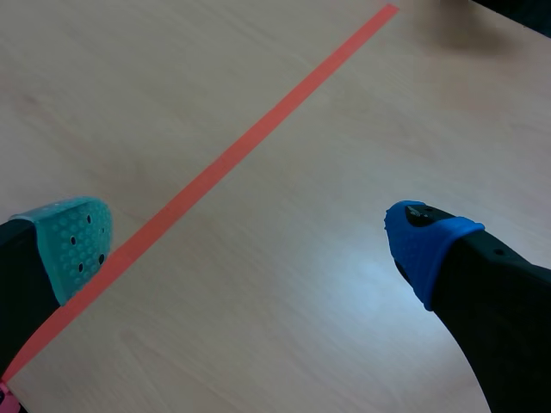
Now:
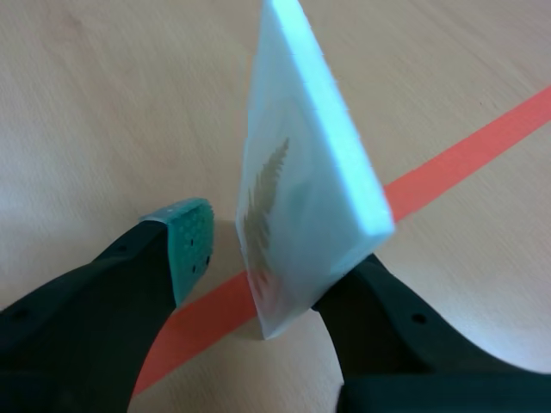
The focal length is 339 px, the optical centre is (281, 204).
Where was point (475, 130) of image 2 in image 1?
[282, 100]
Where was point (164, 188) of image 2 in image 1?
[118, 175]
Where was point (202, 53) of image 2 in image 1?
[117, 96]
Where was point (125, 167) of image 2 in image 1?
[94, 171]
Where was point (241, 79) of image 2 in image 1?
[144, 106]
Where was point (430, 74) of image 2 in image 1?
[254, 73]
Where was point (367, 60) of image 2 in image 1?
[215, 74]
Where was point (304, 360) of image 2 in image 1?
[206, 232]
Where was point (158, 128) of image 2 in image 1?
[105, 146]
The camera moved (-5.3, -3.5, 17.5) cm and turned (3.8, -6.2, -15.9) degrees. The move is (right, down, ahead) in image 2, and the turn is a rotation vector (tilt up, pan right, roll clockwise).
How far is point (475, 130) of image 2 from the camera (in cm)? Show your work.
Same point in image 1: (282, 100)
Lens distortion: small
Corrected for the turn = (282, 100) rotated by (-3.8, 6.2, 15.9) degrees = (343, 132)
Shift in x = 343 - 475 = -132 px
Pixels from centre = 343 - 281 = 62 px
Depth = (focal length * move right - pixels from centre * move ahead) / shift = (339 * (-5.3) - 62 * 17.5) / (-132) = (-1796.7 - 1085) / (-132) = -2881.7 / (-132) = 21.8 cm
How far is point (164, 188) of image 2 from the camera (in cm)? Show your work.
Same point in image 1: (118, 175)
Lens distortion: small
Corrected for the turn = (118, 175) rotated by (-3.8, 6.2, 15.9) degrees = (172, 162)
Shift in y = 162 - 188 = -26 px
Pixels from centre = 162 - 204 = -42 px
Depth = (focal length * move down - pixels from centre * move ahead) / shift = (339 * (-3.5) - (-42) * 17.5) / (-26) = (-1186.5 - (-735)) / (-26) = -451.5 / (-26) = 17.4 cm
